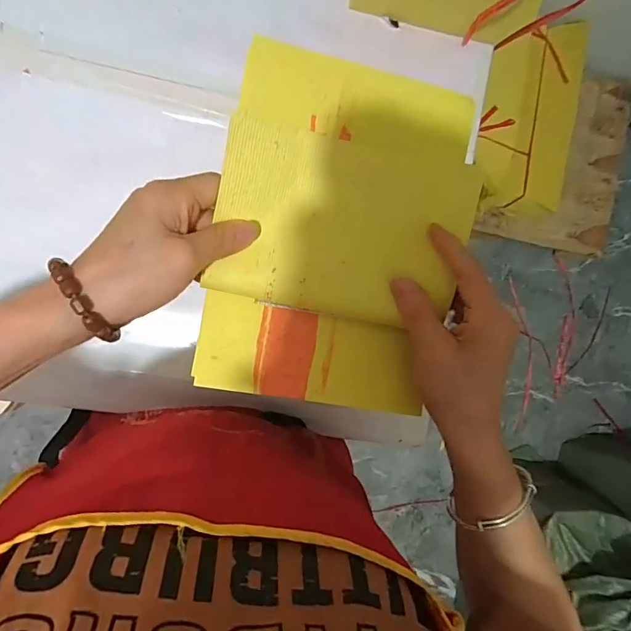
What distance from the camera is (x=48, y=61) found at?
0.409 meters

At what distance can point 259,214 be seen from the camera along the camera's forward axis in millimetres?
275

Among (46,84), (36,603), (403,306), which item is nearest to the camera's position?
(36,603)

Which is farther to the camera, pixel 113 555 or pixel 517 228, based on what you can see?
pixel 517 228

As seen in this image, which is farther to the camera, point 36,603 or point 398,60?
point 398,60

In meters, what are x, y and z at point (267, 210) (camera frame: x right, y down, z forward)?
(-0.030, -0.065, 0.275)

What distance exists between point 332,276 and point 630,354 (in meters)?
1.660

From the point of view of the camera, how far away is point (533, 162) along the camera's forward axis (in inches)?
49.77

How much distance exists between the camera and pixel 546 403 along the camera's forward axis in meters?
1.530

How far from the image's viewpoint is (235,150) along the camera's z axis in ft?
0.835

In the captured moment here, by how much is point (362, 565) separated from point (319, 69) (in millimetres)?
296

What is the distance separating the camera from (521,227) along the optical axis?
1.327 meters

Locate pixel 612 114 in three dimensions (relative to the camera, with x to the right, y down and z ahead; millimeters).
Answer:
(912, -615, 1359)

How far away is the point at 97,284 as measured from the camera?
0.731ft

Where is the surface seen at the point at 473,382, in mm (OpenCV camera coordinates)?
(94, 40, 263)

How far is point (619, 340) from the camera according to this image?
5.013 feet

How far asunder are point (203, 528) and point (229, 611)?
0.120 feet

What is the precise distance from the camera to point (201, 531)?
19.8cm

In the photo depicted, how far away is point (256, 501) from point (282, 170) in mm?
190

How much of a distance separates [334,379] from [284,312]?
5.9 cm

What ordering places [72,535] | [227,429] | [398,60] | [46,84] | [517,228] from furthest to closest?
[517,228] > [398,60] > [46,84] > [227,429] > [72,535]

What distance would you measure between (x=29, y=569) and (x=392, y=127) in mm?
305
